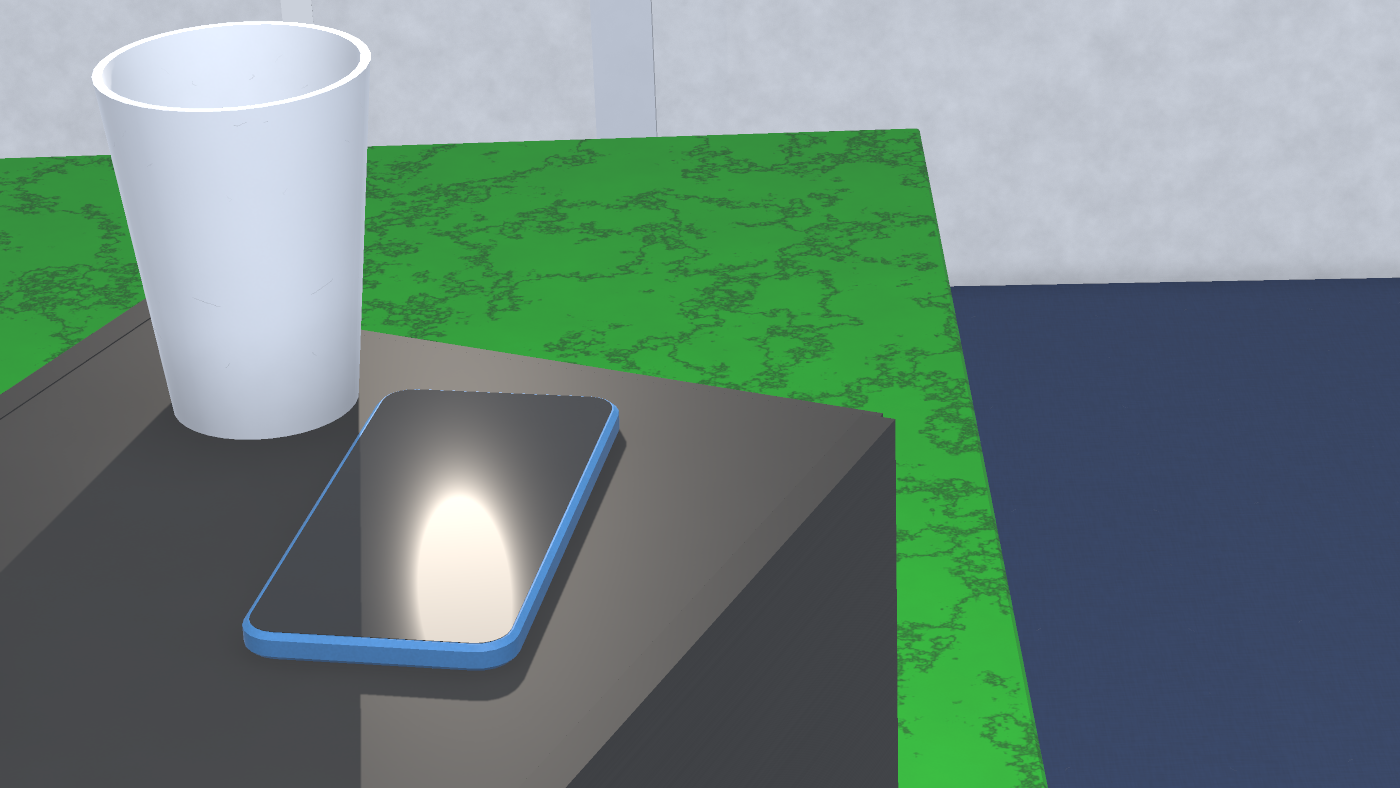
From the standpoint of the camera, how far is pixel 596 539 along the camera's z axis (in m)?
0.887

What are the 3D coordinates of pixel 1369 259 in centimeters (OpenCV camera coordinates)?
(92.1, -18.5, 423.4)

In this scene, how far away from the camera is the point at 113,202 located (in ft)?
6.735

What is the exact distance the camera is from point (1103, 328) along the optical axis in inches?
162.30

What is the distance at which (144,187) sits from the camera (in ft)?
3.015

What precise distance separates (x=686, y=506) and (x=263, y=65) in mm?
204

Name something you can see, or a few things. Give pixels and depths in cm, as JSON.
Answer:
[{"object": "phone", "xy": [436, 532], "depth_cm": 87.7}]

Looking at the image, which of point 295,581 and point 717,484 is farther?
point 717,484

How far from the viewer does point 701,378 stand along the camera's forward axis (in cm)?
176.7

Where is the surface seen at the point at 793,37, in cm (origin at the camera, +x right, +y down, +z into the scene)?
(12.5, -47.8, 412.4)

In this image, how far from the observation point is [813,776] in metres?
0.932

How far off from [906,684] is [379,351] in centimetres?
50.2

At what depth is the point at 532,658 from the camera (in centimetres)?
82.6

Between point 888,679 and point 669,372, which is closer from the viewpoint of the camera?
point 888,679

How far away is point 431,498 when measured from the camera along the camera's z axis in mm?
896

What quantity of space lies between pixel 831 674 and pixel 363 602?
0.536 feet

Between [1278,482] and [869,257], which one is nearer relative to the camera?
[869,257]

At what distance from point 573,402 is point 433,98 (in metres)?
3.264
